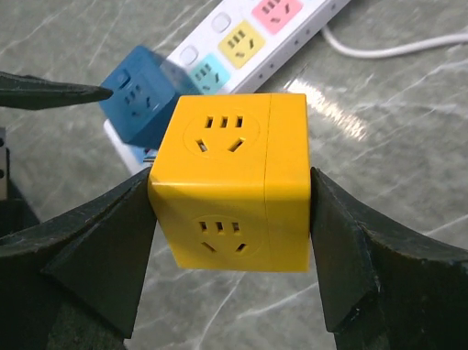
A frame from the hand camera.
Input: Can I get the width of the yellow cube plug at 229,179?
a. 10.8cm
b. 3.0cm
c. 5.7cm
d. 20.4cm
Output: c
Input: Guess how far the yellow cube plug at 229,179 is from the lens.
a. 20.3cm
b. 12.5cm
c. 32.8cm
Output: b
